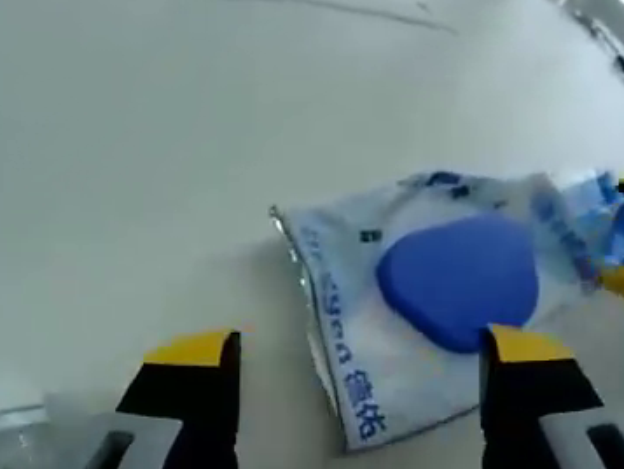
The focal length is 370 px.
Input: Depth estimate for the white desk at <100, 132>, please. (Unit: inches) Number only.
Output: 6.5
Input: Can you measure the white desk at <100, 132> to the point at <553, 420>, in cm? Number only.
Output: 21.3
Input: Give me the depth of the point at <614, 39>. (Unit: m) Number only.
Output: 1.062
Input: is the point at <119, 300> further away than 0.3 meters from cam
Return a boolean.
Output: False
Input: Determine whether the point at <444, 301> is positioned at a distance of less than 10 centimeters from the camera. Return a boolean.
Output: False
